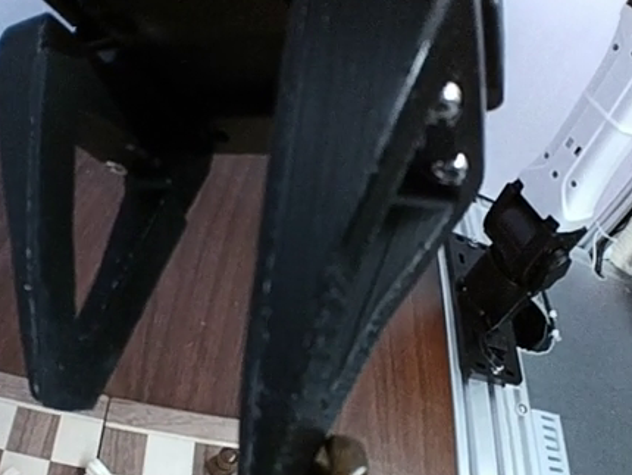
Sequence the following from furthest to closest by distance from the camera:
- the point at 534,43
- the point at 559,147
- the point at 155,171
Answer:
the point at 534,43 > the point at 559,147 > the point at 155,171

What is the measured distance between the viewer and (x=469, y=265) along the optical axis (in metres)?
0.55

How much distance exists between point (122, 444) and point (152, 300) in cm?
13.9

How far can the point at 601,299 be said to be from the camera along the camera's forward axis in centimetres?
61.5

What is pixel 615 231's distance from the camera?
66.2 cm

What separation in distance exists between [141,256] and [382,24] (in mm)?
80

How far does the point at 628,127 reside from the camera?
323 mm

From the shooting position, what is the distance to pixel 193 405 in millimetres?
328

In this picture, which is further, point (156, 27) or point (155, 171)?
point (155, 171)

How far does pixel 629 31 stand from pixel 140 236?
367mm

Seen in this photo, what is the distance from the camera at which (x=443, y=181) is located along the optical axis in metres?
0.09

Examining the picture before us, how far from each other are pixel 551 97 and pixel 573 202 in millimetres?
268

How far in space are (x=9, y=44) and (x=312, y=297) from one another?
0.271ft

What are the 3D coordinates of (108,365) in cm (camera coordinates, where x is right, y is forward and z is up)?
(-4.6, 10.0, -2.8)

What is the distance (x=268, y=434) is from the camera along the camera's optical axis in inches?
2.46

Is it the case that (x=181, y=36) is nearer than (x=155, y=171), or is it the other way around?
(x=181, y=36)

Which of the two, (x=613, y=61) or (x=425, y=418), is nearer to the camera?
(x=613, y=61)

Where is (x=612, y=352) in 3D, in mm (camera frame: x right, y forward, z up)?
(377, 540, -138)

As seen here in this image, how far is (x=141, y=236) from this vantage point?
0.370 feet

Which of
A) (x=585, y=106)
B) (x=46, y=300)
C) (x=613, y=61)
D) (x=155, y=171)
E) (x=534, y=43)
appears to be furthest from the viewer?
(x=534, y=43)

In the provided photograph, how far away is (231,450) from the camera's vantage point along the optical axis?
0.26m

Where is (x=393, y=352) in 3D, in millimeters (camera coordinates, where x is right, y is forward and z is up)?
(69, 427, -101)

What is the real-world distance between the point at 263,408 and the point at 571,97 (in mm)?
644
